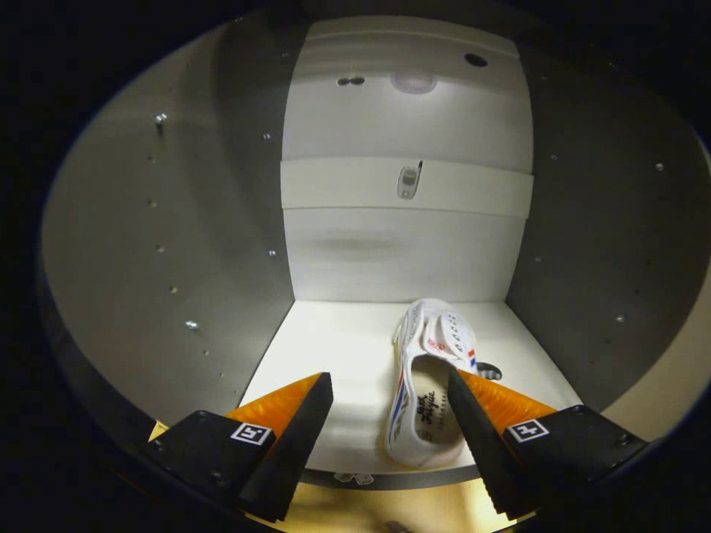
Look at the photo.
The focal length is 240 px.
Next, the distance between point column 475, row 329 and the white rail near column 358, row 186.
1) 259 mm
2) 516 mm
1)

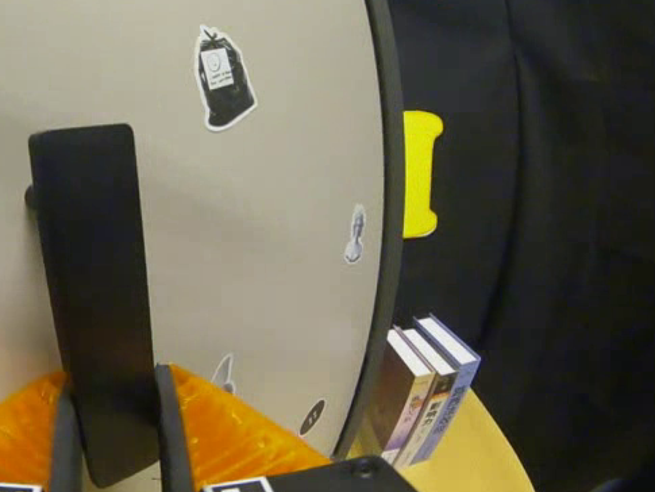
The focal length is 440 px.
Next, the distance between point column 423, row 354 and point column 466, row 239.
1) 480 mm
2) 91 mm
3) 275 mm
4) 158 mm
1)

